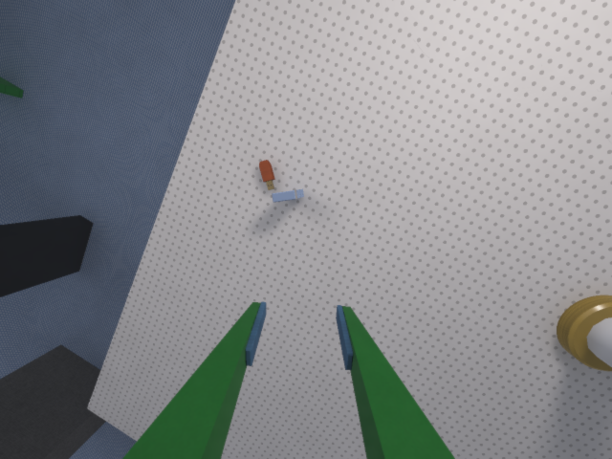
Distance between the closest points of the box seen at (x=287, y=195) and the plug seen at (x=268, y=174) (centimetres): 1.2 cm
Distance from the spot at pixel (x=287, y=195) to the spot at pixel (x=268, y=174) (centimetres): 6.2 cm
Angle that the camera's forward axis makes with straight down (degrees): 15 deg
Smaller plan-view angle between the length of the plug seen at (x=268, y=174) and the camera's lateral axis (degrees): 75 deg
